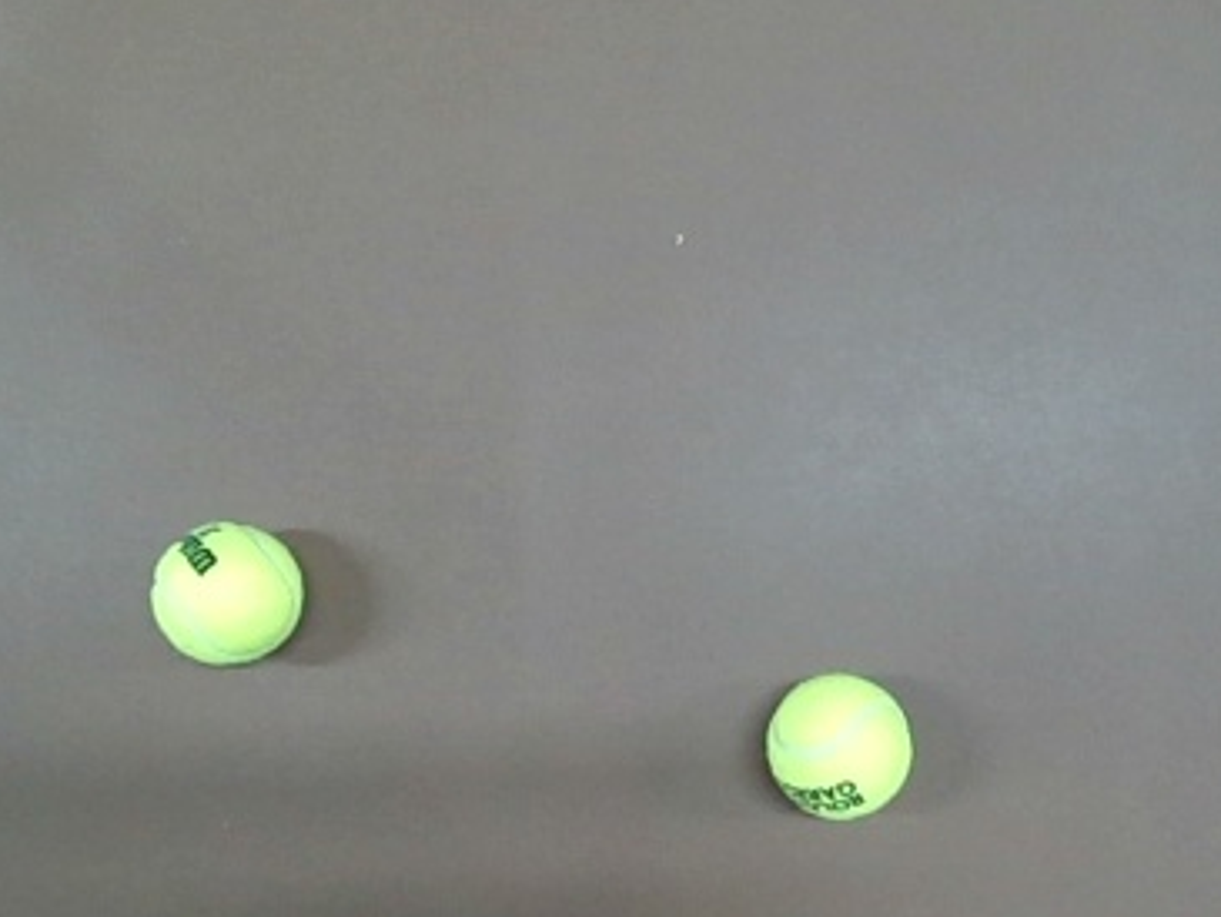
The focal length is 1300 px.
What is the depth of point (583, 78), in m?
0.632
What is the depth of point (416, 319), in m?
0.641
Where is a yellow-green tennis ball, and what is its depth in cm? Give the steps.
Position in the image: (229, 594)
Edges: (152, 594), (302, 594)
Apparent size = 302 - 152 = 150 px
Physical size ~ 6.6 cm
Distance from the camera = focal length * physical size / apparent size = 1300 * 6.6 / 150 = 57.2 cm
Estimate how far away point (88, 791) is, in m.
0.660
